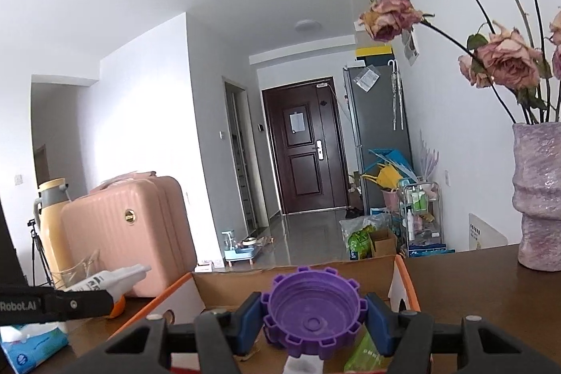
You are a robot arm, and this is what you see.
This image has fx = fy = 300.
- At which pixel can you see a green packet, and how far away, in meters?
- (365, 356), 0.290 m
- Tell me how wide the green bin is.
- No green bin in view, so I can't say.
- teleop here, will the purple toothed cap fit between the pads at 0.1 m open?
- Yes.
